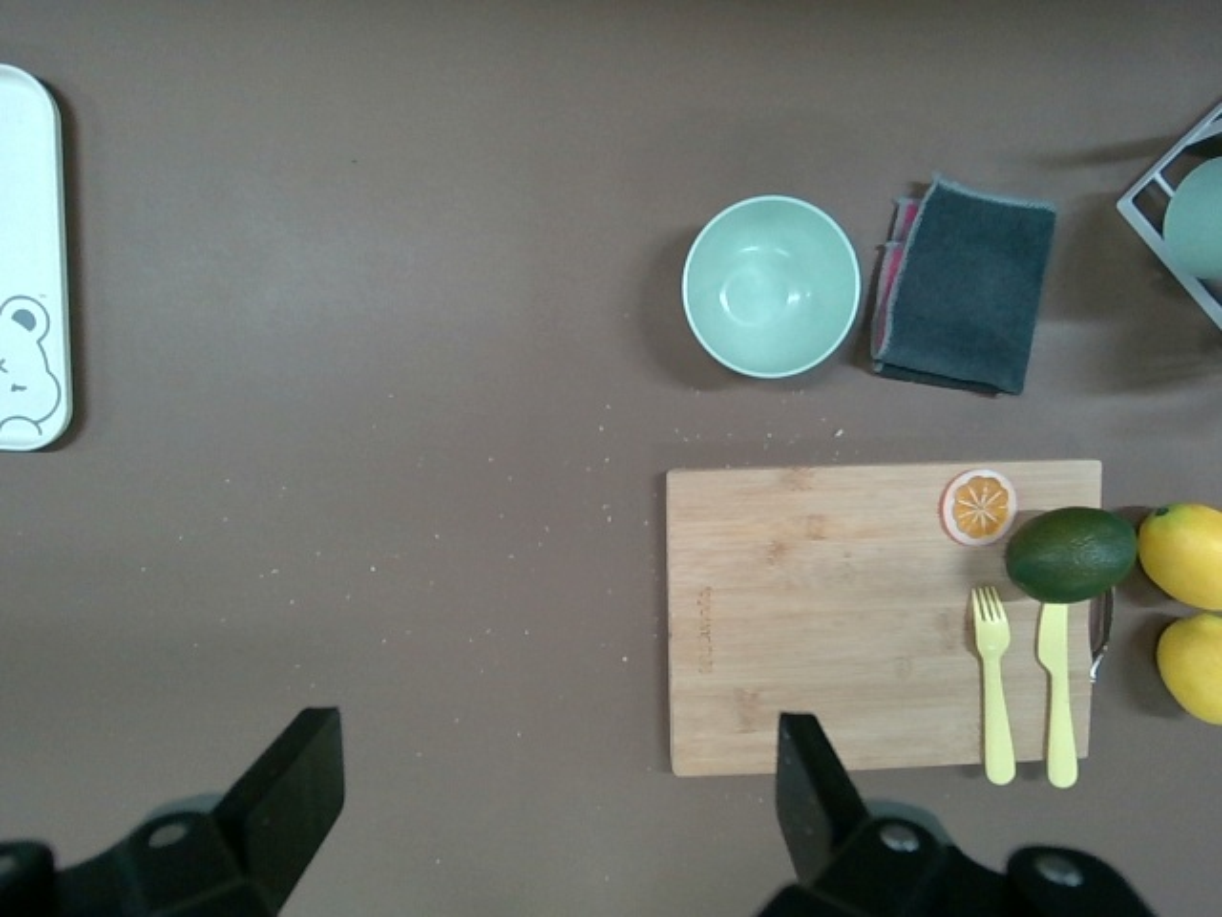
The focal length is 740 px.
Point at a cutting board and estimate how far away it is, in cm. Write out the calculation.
Location: (816, 581)
Edge pixels: (882, 465), (890, 766)
Span in the image = sqrt((890 - 882)**2 + (766 - 465)**2) = 301 px
True span ~ 23.6 cm
Depth = focal length * true span / span in the image = 740 * 23.6 / 301 = 58.0 cm
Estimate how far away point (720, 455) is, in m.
0.556
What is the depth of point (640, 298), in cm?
54.4
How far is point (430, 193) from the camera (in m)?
0.534
